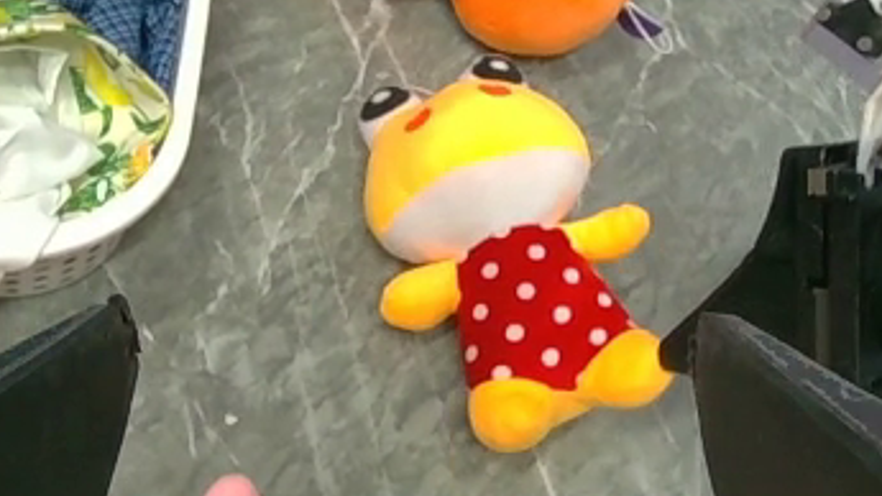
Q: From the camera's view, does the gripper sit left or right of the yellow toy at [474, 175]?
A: Left
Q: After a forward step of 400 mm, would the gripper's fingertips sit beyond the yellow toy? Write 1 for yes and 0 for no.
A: 1
